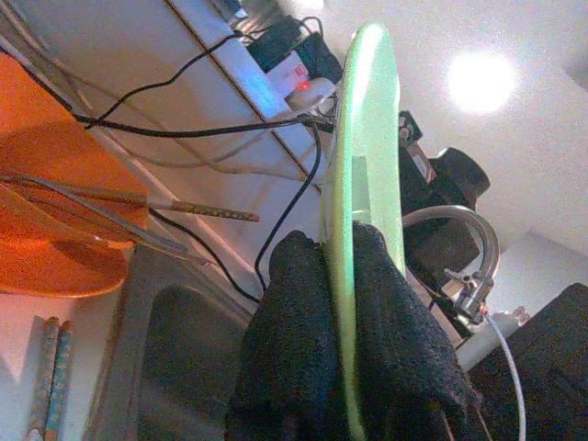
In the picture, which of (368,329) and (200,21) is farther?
(200,21)

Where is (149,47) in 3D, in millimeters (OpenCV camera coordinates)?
(-171, -203, 422)

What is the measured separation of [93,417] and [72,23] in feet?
1.311

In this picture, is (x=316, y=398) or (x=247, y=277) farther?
(x=247, y=277)

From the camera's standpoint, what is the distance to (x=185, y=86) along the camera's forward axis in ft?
1.465

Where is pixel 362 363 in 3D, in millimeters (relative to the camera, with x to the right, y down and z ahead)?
(11, 24, 63)

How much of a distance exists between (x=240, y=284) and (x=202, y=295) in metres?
0.108

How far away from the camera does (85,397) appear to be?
21.8 cm

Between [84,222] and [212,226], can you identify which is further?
[212,226]

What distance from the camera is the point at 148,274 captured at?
1.308 ft

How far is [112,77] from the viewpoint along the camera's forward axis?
42.5cm

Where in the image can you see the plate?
(367,138)

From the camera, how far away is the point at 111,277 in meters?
0.300

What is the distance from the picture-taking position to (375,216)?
20.5cm

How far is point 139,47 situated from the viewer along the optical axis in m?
0.420

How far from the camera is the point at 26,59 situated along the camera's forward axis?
0.397m

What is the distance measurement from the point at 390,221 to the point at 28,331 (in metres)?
0.222

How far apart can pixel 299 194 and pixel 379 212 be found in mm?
286
